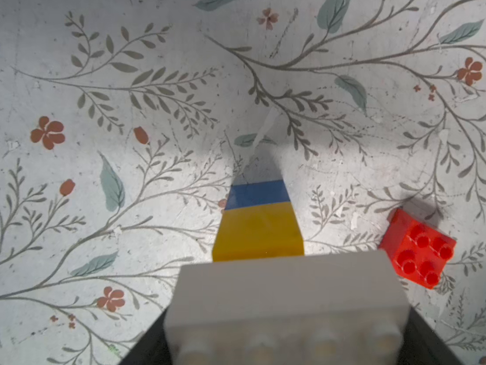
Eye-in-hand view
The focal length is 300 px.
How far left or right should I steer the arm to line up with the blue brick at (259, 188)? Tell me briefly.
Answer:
1.5 centimeters to the left, more or less.
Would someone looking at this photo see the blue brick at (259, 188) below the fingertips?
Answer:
No.
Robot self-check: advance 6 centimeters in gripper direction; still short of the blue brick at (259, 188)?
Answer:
Yes
